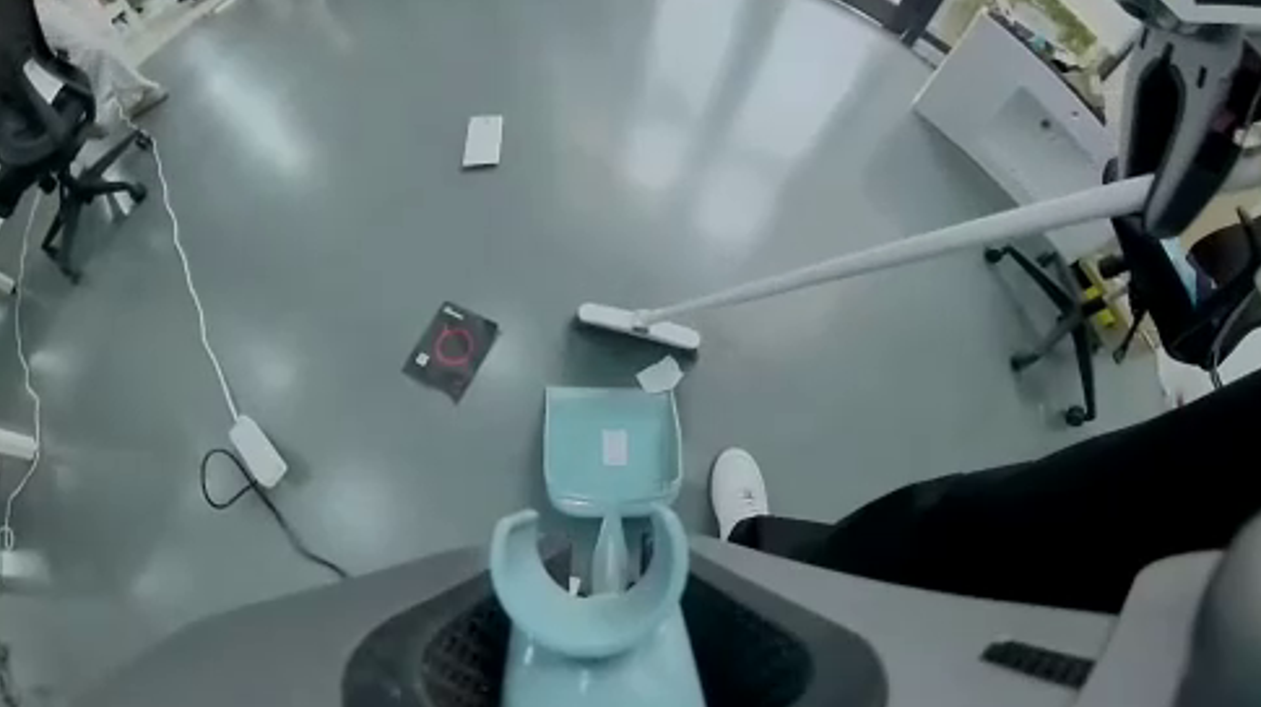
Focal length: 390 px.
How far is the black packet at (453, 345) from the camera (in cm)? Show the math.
Physical size ≈ 18.3 cm
Edges: (429, 389), (473, 312)
Apparent size = sqrt((473 - 429)^2 + (389 - 312)^2) = 89 px
Depth = focal length * physical size / apparent size = 390 * 18.3 / 89 = 80.2 cm
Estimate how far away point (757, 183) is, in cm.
100.0
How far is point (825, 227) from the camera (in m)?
0.972
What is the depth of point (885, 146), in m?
1.141
